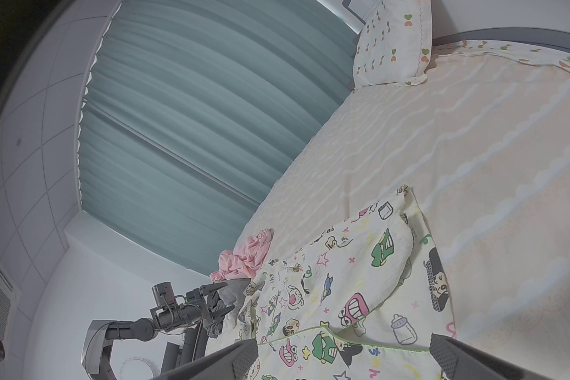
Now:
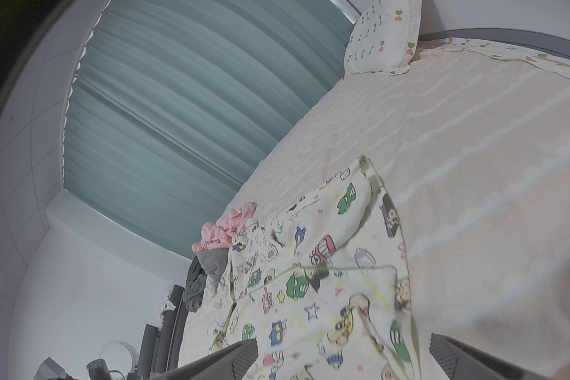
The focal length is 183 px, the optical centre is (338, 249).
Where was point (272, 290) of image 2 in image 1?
[296, 343]
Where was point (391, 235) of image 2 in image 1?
[438, 308]
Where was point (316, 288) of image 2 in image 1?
[347, 362]
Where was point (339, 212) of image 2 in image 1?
[373, 263]
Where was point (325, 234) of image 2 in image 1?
[356, 291]
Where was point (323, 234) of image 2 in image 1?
[353, 290]
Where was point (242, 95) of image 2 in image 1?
[253, 115]
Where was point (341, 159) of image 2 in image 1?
[364, 189]
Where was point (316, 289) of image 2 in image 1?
[347, 363]
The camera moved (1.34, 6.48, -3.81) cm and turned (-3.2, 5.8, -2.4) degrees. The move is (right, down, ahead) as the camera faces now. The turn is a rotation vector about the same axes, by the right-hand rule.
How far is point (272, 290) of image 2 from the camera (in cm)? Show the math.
In image 1: (296, 343)
Lens distortion: too large to triangulate
Depth ≈ 32.2 cm
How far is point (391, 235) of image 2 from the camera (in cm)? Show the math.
In image 1: (438, 308)
Lens distortion: too large to triangulate
Depth ≈ 21.0 cm
